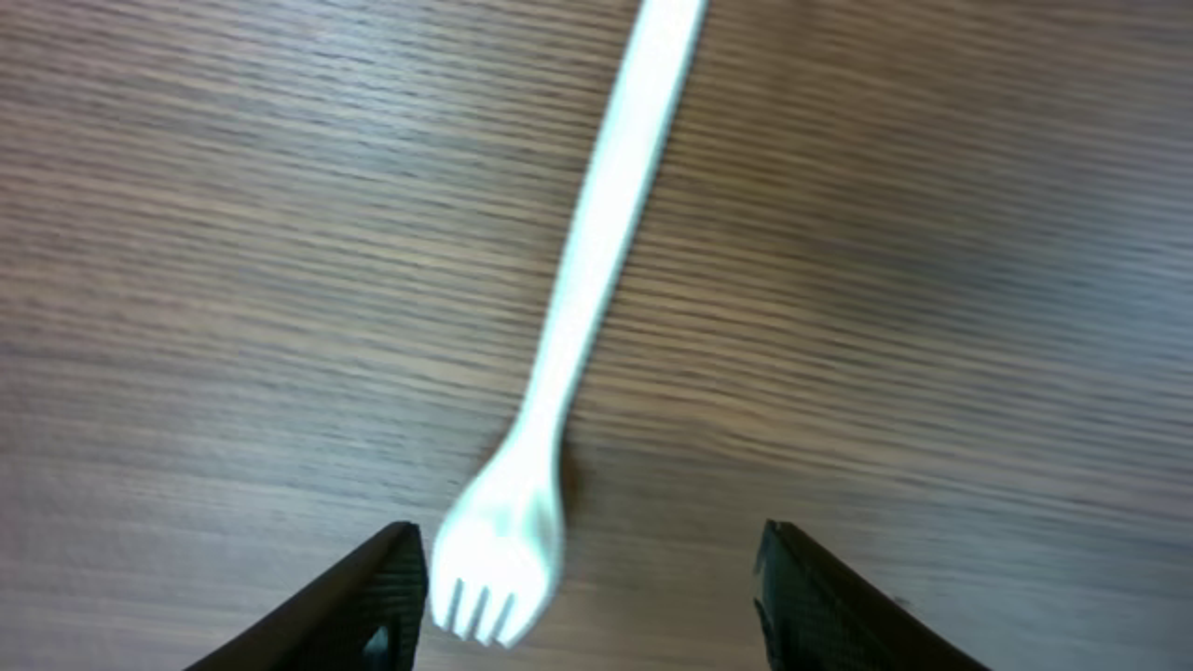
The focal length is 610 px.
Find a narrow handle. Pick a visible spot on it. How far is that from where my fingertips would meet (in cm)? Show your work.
Where the fingertips would meet: at (591, 551), depth ~ 9.5 cm
Narrow handle: at (644, 99), depth ~ 11.7 cm
Forward = object depth - fingertip depth = 11.7 - 9.5 = 2.2 cm
Right of the fingertips ~ 1.0 cm
Down from the fingertips ~ -8.0 cm
Distance = sqrt(forward**2 + right**2 + down**2) = sqrt(2.2**2 + 1.0**2 + (-8.0)**2) = 8.4 cm
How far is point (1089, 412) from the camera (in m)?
0.14
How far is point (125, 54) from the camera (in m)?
0.12
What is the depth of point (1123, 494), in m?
0.14
